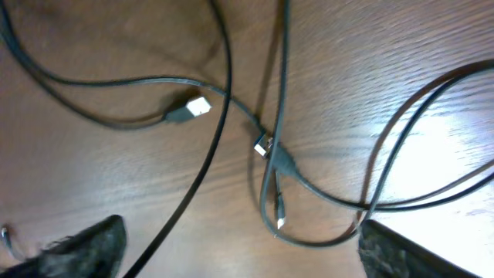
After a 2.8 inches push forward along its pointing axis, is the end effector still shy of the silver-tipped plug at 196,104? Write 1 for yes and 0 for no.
1

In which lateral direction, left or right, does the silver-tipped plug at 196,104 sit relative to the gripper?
left

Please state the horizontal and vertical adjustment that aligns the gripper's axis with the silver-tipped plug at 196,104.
1.3 inches to the left; 0.8 inches up

